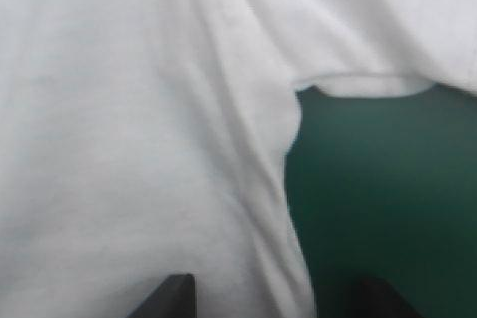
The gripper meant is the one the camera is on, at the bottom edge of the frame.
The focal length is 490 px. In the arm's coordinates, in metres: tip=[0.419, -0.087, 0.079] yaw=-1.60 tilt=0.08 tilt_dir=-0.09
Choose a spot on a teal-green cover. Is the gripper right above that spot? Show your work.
Teal-green cover: at (453, 184)
Going straight down, the gripper lands at: (274, 296)
Error right in the image ~ 0.043 m
Error up in the image ~ 0.030 m
Image right, in the arm's axes = (cos(yaw), sin(yaw)) = (cos(-1.60), sin(-1.60)) = (-0.029, -1.000)
Image up, in the arm's axes = (-sin(yaw), cos(yaw)) = (1.000, -0.029)
Move = error right * image right + error up * image up = 0.043 * (-0.029, -1.000) + 0.030 * (1.000, -0.029) = (0.029, -0.044) m
Goal = tip + move = (0.419, -0.087) + (0.029, -0.044) = (0.448, -0.131) m
Distance to move = sqrt(0.029**2 + (-0.044)**2) = 0.053 m
Lined up (within 0.02 m)? 0.053 >= 0.02, so no
